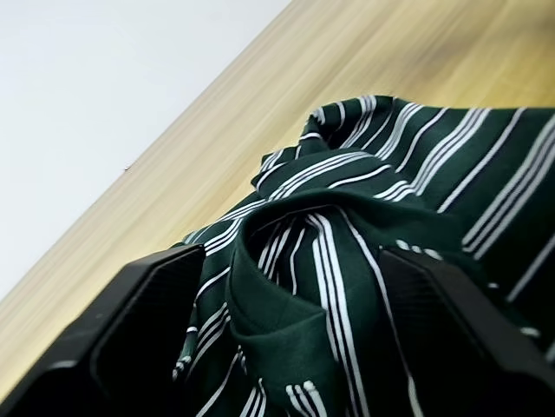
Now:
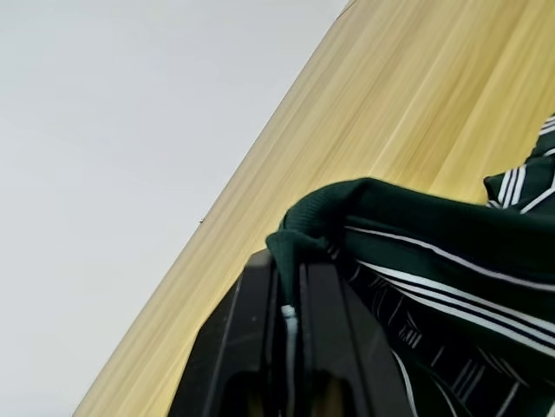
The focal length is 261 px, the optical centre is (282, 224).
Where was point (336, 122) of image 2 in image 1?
[253, 87]
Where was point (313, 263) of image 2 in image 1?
on the gripper
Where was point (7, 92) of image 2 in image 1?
out of view
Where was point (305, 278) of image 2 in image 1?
on the gripper
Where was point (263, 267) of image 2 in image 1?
on the gripper
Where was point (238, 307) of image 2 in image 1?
on the gripper
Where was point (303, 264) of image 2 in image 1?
on the gripper
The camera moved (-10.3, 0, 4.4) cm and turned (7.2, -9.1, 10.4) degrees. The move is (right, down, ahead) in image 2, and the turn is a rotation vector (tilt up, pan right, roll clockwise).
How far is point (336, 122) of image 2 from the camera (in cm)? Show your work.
Match in image 1: (253, 87)
Lens distortion: small
Corrected for the turn = (253, 87) rotated by (-7.2, 9.1, -10.4) degrees = (275, 131)
Parallax in x = 275 - 336 = -61 px
Pixels from centre = 275 - 282 = -7 px
Depth = (focal length * move right - pixels from centre * move ahead) / parallax = (261 * (-10.3) - (-7) * 4.4) / (-61) = (-2688.3 - (-30.8)) / (-61) = -2657.5 / (-61) = 43.6 cm
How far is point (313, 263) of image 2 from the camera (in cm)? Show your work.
Match in image 1: it moves with the camera, so can't triangulate
Depth by eye ≈ 7.2 cm
